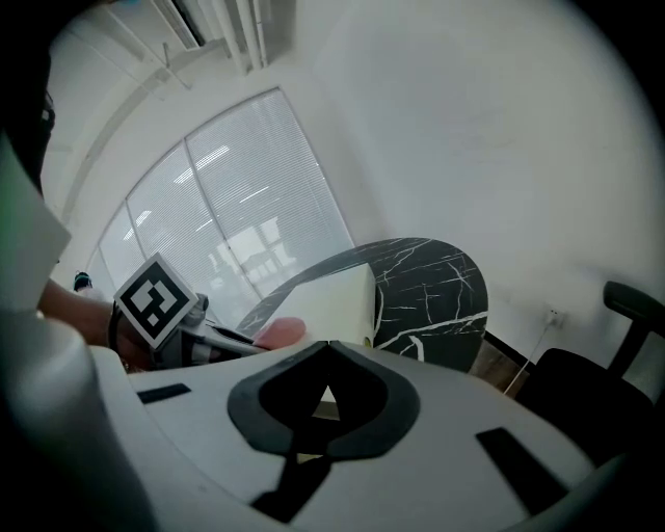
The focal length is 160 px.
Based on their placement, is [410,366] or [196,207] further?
[196,207]

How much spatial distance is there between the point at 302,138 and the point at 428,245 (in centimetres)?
143.9

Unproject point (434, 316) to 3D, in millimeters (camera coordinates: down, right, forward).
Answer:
(88, 171, 224)

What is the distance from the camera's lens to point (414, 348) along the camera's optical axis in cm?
19.3

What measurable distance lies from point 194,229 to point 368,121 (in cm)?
171.8

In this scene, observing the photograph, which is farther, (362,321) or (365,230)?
(365,230)

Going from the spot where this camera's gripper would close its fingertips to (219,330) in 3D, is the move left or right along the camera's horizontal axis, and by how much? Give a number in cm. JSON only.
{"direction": "left", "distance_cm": 14.6}

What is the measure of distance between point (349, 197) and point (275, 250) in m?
0.827

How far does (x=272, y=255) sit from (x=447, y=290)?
1383mm

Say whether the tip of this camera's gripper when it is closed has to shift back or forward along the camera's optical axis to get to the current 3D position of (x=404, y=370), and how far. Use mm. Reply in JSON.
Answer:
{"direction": "back", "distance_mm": 43}

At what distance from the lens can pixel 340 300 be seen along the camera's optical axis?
28.9 cm

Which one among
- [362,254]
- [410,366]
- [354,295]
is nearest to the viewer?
[410,366]

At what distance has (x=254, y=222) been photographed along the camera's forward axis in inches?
51.87

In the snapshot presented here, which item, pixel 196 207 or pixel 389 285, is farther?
pixel 196 207

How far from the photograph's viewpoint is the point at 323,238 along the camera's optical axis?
144.1cm

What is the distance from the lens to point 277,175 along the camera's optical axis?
125.7cm

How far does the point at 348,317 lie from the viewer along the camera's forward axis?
233 mm

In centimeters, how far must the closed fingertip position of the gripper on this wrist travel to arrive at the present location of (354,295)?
18.3

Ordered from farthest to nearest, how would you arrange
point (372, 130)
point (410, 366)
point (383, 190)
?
point (383, 190), point (372, 130), point (410, 366)

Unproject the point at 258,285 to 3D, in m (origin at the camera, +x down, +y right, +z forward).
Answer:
(0.214, -0.707, 1.441)

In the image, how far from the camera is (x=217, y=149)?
110.6 cm

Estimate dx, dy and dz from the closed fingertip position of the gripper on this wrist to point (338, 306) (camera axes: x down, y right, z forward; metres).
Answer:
(0.024, 0.020, 0.170)

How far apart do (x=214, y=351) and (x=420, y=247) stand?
1.829ft

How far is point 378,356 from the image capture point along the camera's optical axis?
0.262ft

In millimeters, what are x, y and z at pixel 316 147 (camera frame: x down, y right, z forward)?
(-1038, -129, 1215)

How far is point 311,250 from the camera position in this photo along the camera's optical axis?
57.12 inches

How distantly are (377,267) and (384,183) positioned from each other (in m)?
0.830
